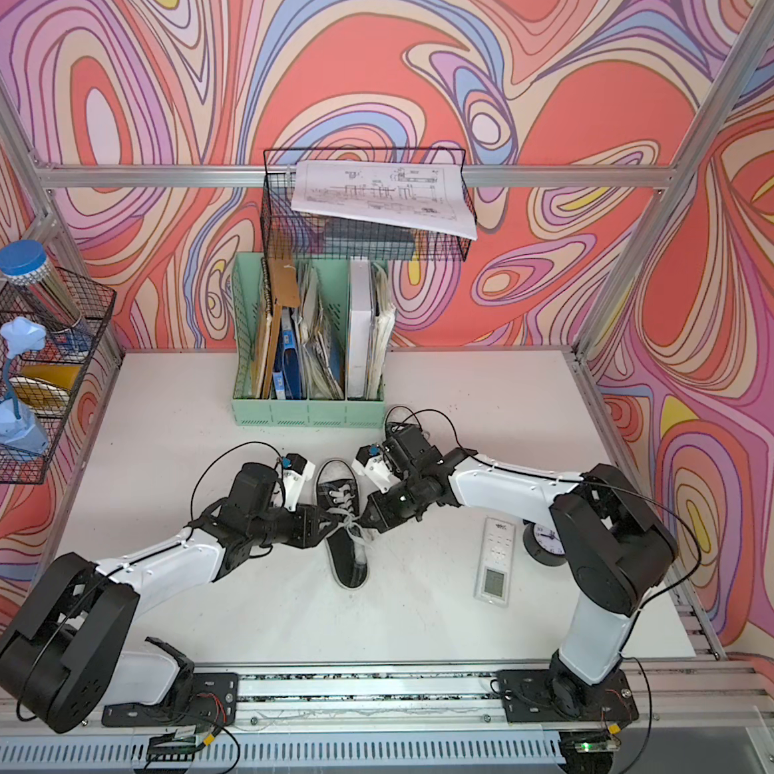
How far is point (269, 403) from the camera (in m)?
1.023
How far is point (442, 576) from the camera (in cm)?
87.4
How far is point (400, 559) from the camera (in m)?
0.895
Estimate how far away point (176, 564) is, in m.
0.549
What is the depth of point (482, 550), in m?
0.900
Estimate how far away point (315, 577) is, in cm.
87.8
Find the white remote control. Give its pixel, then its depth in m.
(493, 572), 0.859 m
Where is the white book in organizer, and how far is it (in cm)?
(356, 388), 109.8 cm
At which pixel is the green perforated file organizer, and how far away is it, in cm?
(247, 410), 104.0 cm
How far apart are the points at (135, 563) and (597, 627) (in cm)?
52.7
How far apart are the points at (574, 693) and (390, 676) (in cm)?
26.9
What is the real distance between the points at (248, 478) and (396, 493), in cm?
25.9
